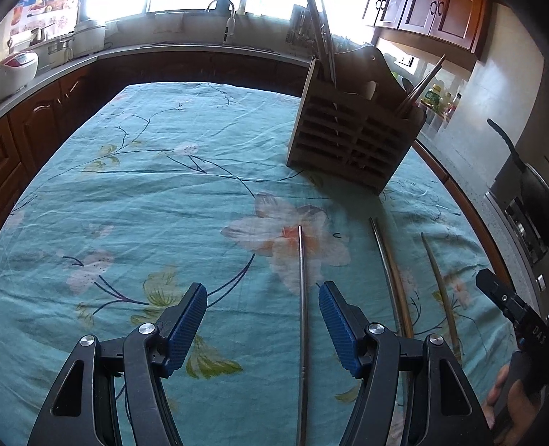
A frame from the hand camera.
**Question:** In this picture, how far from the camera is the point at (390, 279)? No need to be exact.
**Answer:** ~7 in

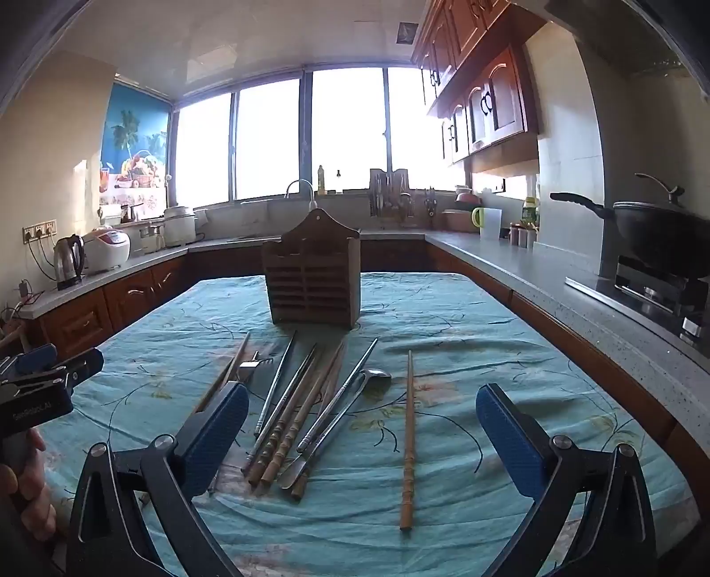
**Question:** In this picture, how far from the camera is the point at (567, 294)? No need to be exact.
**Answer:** ~15 in

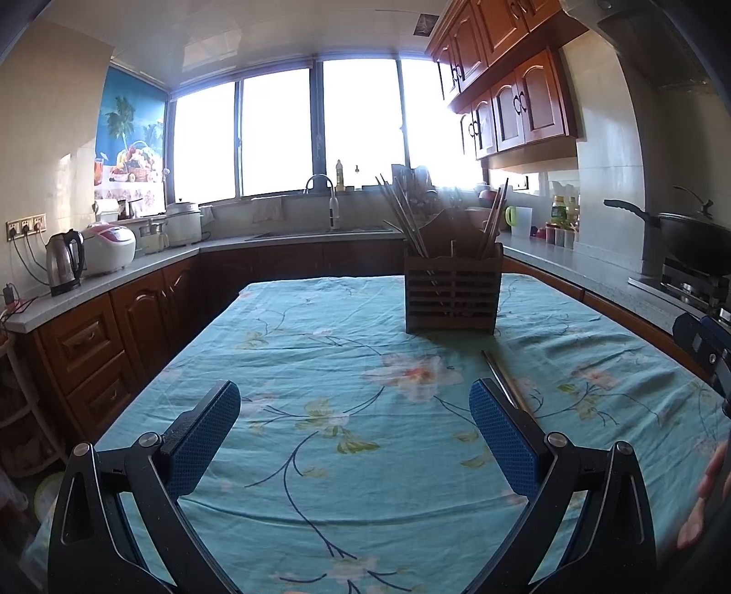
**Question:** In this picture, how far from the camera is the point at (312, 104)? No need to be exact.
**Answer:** ~71 in

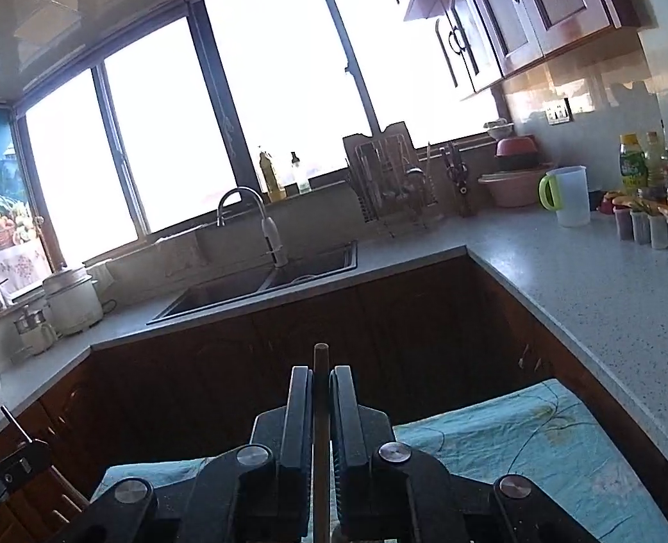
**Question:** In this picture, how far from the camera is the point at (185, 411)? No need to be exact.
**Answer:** ~54 in

